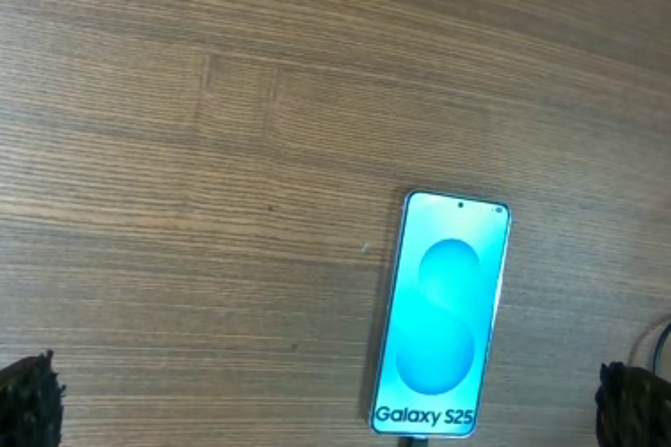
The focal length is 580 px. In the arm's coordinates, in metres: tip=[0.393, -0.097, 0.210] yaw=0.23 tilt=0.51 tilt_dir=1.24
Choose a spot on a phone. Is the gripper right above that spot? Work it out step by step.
Phone: at (437, 323)
Where the gripper would land: (218, 240)
Gap right in the image: about 0.128 m
Gap up in the image: about -0.053 m
Image right, in the arm's axes = (cos(yaw), sin(yaw)) = (cos(0.23), sin(0.23)) = (0.974, 0.228)
Image up, in the arm's axes = (-sin(yaw), cos(yaw)) = (-0.228, 0.974)
Move = gap right * image right + gap up * image up = 0.128 * (0.974, 0.228) + (-0.053) * (-0.228, 0.974) = (0.137, -0.022) m
Target = tip + move = (0.393, -0.097) + (0.137, -0.022) = (0.530, -0.119) m
Length of the move = sqrt(0.137^2 + (-0.022)^2) = 0.139 m
Lined up (within 0.02 m)? 0.139 >= 0.02, so no
